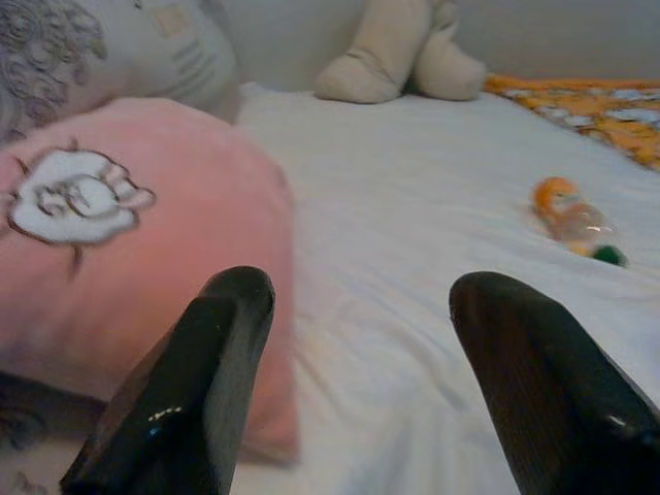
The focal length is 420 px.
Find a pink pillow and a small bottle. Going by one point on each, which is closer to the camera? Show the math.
Pink pillow: at (136, 198), depth: about 27.4 cm
Small bottle: at (575, 224), depth: about 55.8 cm
Comparison: 27.4 < 55.8
Closer: pink pillow
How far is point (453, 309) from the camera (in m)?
0.11
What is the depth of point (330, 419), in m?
0.32
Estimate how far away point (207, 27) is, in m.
0.83
